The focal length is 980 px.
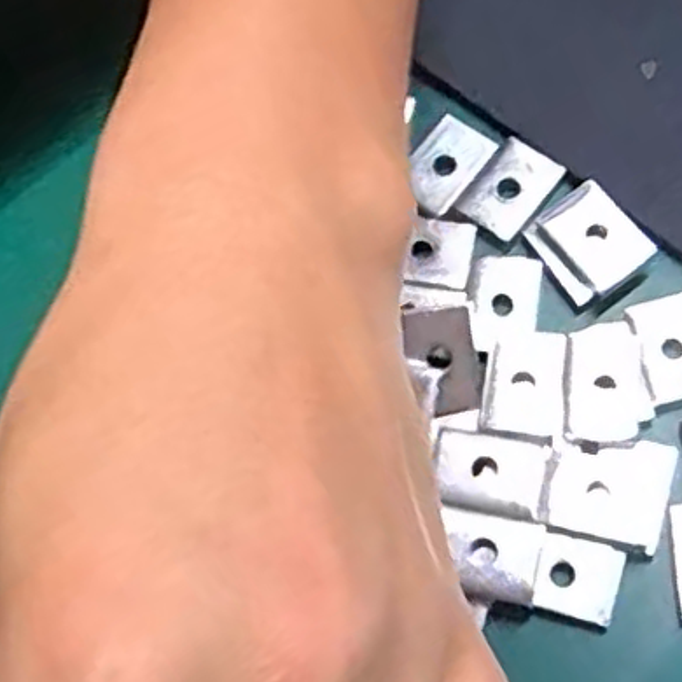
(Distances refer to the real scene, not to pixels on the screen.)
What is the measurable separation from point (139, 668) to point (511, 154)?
19.5 cm

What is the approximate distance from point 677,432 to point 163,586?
6.11 inches

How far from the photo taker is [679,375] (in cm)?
24.2

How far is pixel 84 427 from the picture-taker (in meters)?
0.141

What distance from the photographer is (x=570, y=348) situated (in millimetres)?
247

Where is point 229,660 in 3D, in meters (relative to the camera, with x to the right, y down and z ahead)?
(-0.013, 0.039, 0.122)

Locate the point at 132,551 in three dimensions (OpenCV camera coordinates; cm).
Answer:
(-2.5, 2.6, 12.7)

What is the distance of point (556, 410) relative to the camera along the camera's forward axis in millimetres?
244

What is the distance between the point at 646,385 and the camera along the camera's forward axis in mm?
244

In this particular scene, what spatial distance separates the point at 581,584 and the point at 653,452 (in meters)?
0.037

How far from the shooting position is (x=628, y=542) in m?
0.228

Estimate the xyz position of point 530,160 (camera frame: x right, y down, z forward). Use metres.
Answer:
(0.054, -0.051, 0.273)

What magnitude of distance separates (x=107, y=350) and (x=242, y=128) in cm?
4.6

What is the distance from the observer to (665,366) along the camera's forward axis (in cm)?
24.3

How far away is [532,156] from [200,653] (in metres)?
0.190

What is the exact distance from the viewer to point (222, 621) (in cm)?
12.4

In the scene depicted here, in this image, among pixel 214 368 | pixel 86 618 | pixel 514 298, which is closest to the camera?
pixel 86 618

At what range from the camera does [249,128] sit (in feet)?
0.565

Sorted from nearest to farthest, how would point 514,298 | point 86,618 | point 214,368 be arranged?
point 86,618, point 214,368, point 514,298

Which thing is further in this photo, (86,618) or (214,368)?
(214,368)
